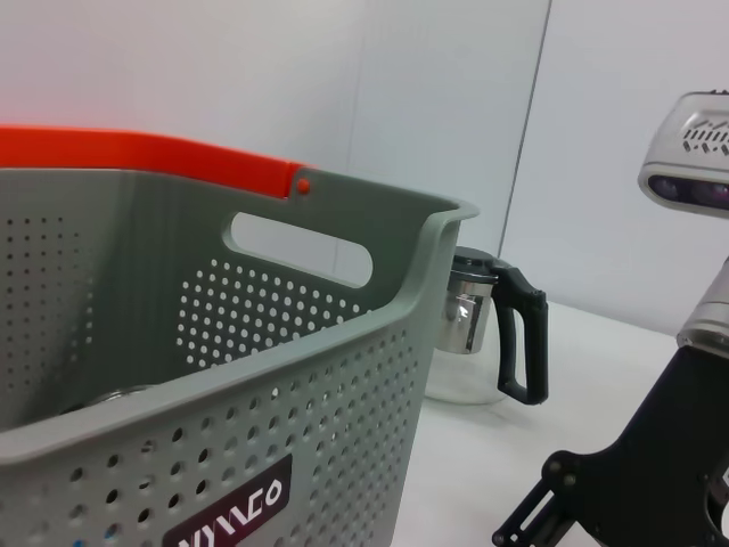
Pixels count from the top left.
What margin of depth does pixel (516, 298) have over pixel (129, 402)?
37.6 centimetres
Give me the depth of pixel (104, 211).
44.2 centimetres
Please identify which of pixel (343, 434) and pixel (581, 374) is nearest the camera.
pixel (343, 434)
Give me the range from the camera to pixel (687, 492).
29.8 centimetres
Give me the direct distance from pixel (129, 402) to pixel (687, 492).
24.1 centimetres
